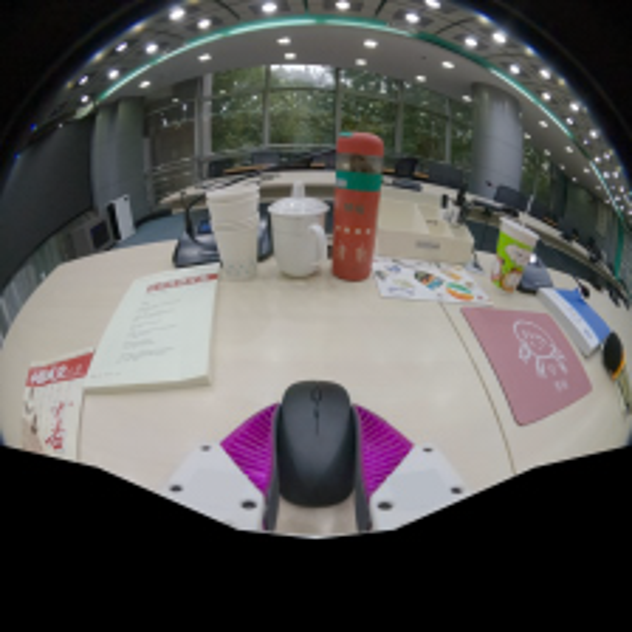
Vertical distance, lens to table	7.6 in.
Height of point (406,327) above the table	0.0 in.
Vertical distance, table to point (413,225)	2.1 in.
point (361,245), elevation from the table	2.4 in.
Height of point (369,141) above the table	8.3 in.
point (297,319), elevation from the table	0.0 in.
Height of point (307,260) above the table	1.4 in.
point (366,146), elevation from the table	8.0 in.
